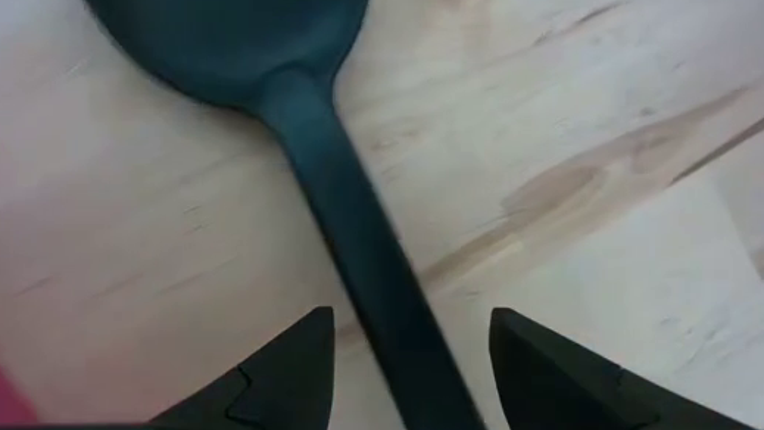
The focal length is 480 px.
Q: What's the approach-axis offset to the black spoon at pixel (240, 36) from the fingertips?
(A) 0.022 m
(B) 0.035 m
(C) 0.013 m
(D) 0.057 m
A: (B) 0.035 m
